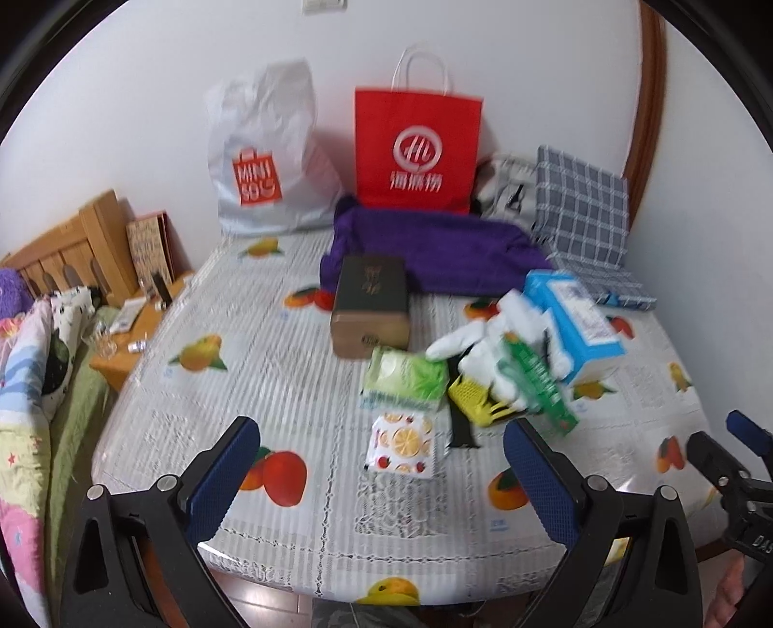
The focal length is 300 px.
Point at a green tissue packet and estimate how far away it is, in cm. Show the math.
Pixel: (398, 378)
Edge pixels: (365, 374), (445, 392)
Size in the image = √((445 − 365)² + (392 − 374)²) = 82 px
Actual size ≈ 7.9 cm
Distance from the camera = focal length × actual size ÷ size in the image = 300 × 7.9 ÷ 82 = 28.9 cm
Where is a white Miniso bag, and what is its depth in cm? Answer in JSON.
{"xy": [275, 181], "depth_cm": 41.9}
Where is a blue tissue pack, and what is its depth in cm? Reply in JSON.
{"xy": [589, 338], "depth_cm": 28.6}
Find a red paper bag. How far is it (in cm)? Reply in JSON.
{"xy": [417, 140], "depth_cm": 44.5}
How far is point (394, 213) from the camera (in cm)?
52.4
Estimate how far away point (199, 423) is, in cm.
25.9
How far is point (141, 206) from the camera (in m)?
0.59
